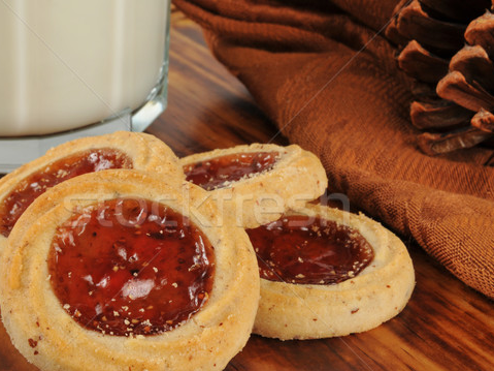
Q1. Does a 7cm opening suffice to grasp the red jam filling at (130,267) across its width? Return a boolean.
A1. True

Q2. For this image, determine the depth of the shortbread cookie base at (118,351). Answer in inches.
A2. Maybe 8.6in.

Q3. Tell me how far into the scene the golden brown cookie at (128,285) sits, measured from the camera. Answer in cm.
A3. It's about 22.7cm away.

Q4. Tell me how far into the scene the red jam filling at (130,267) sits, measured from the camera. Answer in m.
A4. 0.229m or so.

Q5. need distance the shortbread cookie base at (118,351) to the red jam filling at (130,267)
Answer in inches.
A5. About 0.8in.

